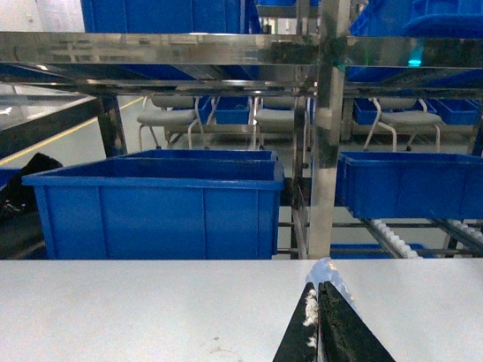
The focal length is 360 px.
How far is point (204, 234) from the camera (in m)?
0.667
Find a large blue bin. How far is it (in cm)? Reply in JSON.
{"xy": [119, 207], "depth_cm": 64.9}
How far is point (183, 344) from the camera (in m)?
0.444
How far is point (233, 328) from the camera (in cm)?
47.2
